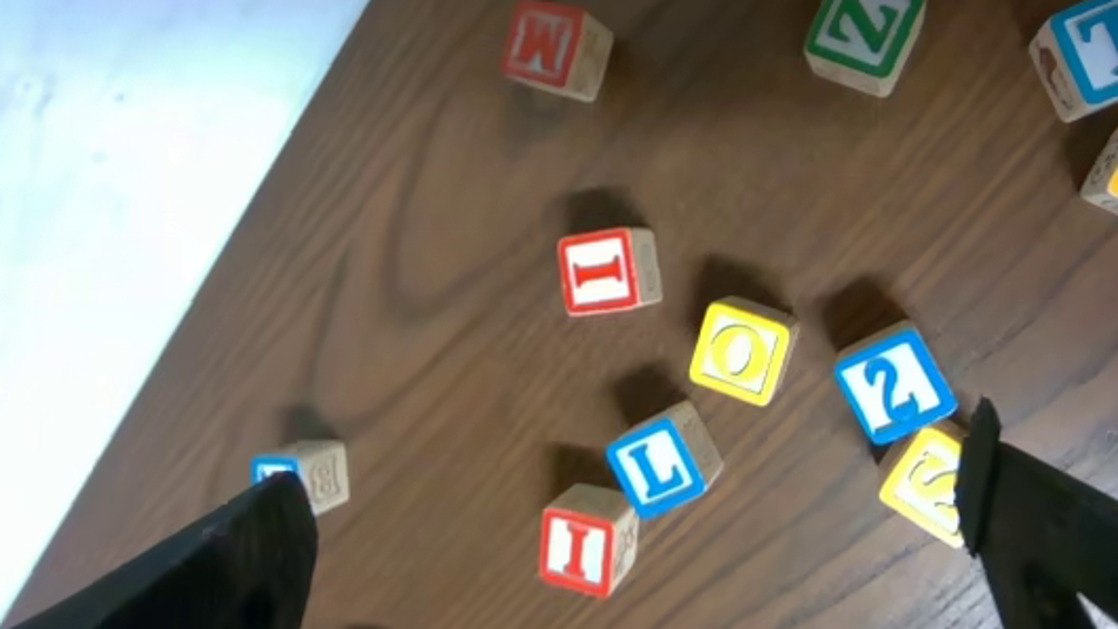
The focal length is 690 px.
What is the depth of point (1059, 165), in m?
0.23
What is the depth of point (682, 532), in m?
0.28
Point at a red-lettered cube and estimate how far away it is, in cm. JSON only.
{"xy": [560, 43], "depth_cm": 26.0}
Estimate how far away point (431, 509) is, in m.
0.32
